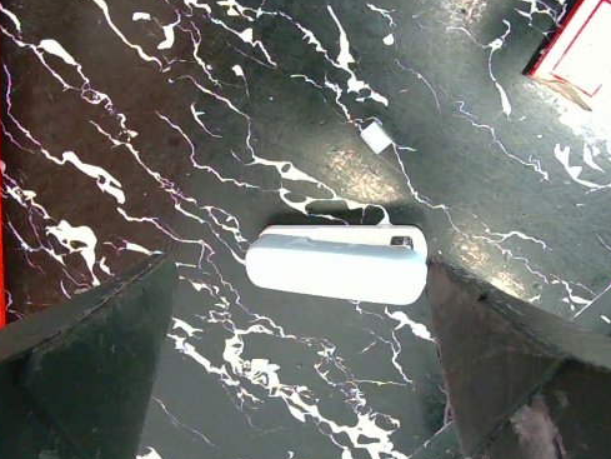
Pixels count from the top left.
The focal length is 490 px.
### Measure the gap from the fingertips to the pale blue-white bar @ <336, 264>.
120 mm

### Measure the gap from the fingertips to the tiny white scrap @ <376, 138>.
159 mm

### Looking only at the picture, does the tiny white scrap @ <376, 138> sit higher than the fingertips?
yes

